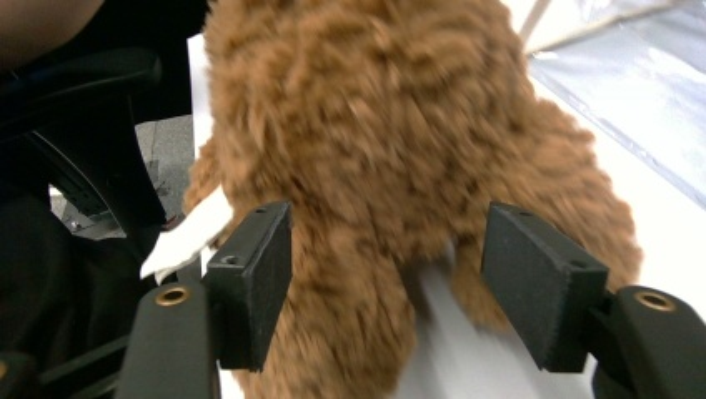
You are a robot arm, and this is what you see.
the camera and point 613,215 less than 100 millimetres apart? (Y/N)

N

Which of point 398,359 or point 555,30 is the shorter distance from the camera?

Looks like point 398,359.

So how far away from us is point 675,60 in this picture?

I'd say 295 millimetres.

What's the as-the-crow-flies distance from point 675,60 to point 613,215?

It's about 262 millimetres.

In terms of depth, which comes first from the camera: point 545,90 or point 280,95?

That's point 280,95.

